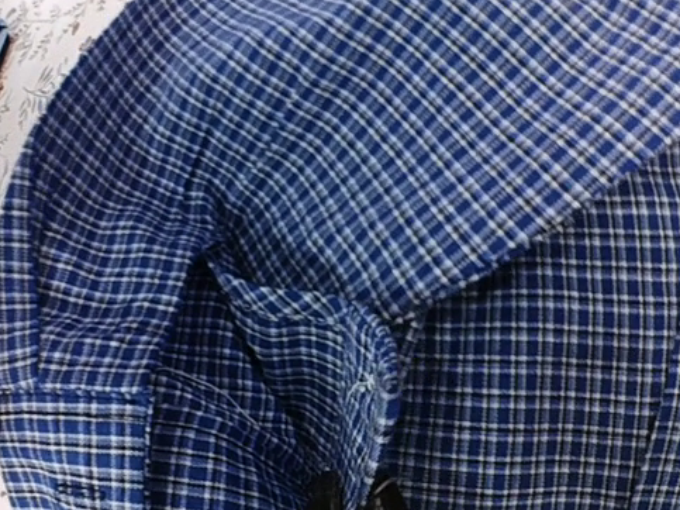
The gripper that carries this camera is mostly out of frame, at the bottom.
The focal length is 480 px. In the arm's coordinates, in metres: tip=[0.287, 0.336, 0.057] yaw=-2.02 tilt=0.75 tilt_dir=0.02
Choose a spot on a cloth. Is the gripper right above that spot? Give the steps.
Cloth: at (417, 192)
Spot straight below the gripper: (400, 456)
Offset right in the image ≈ 0.009 m
Offset up in the image ≈ 0.071 m
Image right, in the arm's axes = (cos(yaw), sin(yaw)) = (cos(-2.02), sin(-2.02)) = (-0.434, -0.901)
Image up, in the arm's axes = (-sin(yaw), cos(yaw)) = (0.901, -0.434)
Move = offset right × image right + offset up × image up = 0.009 × (-0.434, -0.901) + 0.071 × (0.901, -0.434) = (0.060, -0.039) m
Target = tip + move = (0.287, 0.336) + (0.060, -0.039) = (0.347, 0.297) m
Length of the move = √(0.060² + (-0.039)²) = 0.072 m
Lined up (within 0.02 m)? 0.072 ≥ 0.02, so no
